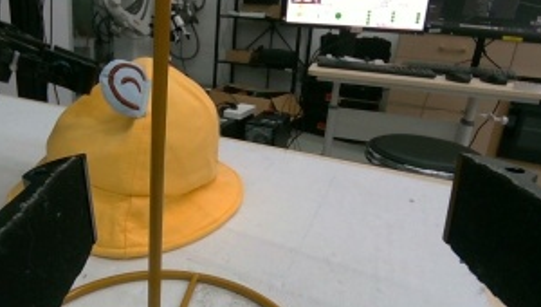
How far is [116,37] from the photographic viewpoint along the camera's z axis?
2855 mm

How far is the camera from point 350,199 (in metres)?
0.393

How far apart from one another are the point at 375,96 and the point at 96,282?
8.876 feet

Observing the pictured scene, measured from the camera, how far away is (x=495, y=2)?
1622 mm

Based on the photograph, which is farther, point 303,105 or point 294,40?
point 294,40

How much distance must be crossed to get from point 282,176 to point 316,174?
4.1cm

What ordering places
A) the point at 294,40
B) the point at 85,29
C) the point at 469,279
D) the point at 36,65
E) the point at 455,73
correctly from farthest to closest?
the point at 294,40, the point at 85,29, the point at 455,73, the point at 469,279, the point at 36,65

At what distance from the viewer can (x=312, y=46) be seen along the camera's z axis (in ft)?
10.727

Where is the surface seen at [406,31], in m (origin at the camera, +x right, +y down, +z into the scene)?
(0.564, -0.511, 1.703)

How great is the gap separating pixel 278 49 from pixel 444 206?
2.877 m

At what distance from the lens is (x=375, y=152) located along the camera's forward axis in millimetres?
1145

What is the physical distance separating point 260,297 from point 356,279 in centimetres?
7.3

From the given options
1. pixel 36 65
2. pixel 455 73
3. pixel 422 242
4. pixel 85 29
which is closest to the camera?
pixel 36 65

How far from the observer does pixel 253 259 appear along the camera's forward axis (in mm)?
276

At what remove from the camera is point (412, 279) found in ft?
0.907

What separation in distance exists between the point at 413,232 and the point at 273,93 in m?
2.651

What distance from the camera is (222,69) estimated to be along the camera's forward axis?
11.510 ft

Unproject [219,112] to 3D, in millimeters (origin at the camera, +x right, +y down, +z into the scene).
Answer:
(-246, -192, 1837)

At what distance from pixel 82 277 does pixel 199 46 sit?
3.462 m

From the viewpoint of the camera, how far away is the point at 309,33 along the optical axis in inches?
126.05

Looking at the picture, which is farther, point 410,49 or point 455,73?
point 410,49

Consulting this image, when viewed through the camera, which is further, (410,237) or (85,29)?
(85,29)

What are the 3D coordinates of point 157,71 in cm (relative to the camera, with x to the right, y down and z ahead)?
(-3.8, -2.7, 12.7)
